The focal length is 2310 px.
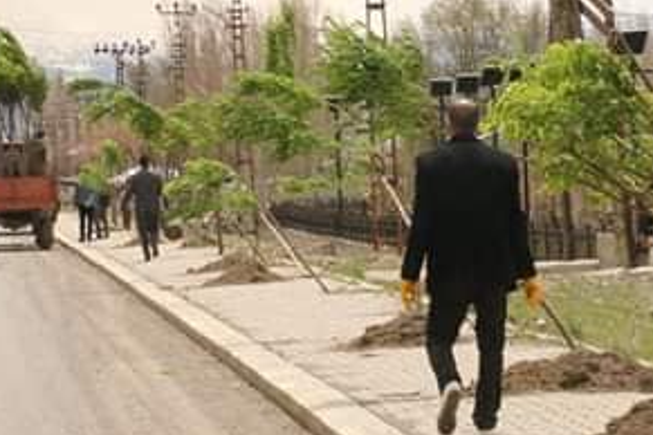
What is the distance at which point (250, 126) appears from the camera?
2900 cm

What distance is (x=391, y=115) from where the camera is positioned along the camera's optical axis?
22558 millimetres

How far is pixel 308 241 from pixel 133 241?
516cm

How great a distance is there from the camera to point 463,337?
21031mm

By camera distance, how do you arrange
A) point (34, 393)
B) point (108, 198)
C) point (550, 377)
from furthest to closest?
point (108, 198)
point (34, 393)
point (550, 377)

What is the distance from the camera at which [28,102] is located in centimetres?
7713

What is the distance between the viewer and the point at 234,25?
259 feet

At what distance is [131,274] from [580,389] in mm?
25391

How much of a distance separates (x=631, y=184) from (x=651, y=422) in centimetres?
145

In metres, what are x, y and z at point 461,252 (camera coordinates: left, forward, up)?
(-0.76, 13.04, -0.20)

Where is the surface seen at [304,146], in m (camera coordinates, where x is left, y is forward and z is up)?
(0.27, 27.88, 0.85)

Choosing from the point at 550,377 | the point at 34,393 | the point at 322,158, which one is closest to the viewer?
the point at 550,377

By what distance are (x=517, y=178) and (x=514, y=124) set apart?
1.53 meters

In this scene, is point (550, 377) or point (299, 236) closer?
point (550, 377)

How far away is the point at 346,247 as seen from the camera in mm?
52878

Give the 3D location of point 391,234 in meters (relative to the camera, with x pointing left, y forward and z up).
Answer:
(-1.38, 49.18, -0.36)

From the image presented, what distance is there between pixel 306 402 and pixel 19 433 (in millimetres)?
1955

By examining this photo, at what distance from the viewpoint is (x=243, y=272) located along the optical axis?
35296 mm

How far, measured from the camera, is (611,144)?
38.2ft

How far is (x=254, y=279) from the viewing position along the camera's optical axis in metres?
34.9

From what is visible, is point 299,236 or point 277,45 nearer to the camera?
point 277,45

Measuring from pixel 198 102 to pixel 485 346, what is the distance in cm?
3109

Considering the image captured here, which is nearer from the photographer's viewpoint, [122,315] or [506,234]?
[506,234]
